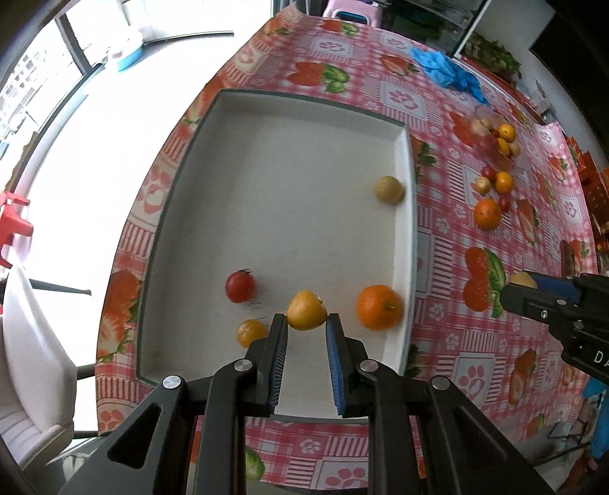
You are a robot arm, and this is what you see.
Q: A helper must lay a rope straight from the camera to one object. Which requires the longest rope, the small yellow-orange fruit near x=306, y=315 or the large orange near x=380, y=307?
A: The large orange
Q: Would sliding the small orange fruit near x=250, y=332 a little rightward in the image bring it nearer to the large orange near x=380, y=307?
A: Yes
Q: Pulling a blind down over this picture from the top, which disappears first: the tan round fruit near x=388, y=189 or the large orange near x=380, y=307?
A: The tan round fruit
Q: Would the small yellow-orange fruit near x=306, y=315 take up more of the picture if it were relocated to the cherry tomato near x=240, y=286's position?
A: No
